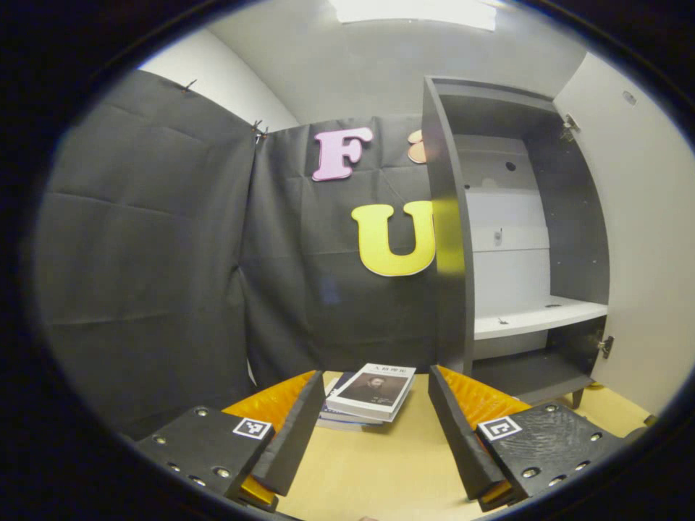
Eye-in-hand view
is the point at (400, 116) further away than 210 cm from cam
no
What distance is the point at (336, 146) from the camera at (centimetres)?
101
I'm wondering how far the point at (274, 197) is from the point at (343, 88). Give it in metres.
1.84
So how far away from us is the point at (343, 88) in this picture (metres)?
1.75
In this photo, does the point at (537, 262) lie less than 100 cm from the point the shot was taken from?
yes
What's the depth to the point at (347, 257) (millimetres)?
922
